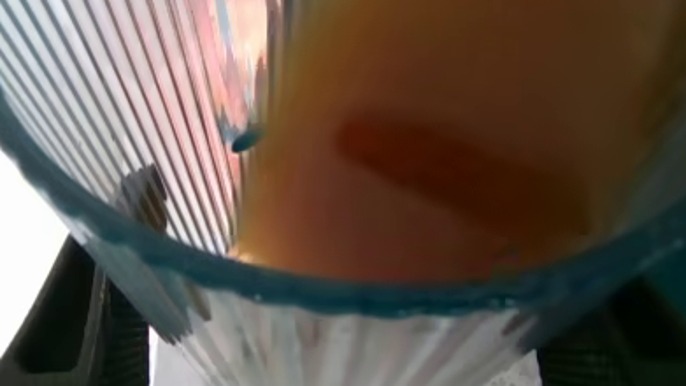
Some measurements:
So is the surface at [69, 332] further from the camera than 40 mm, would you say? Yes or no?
Yes.
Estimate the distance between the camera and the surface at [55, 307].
81 mm.
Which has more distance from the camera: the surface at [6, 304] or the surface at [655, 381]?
The surface at [6, 304].
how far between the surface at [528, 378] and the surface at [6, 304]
431 mm.
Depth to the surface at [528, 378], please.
264 mm.
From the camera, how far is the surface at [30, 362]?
74 mm.
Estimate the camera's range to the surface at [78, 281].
85 mm.
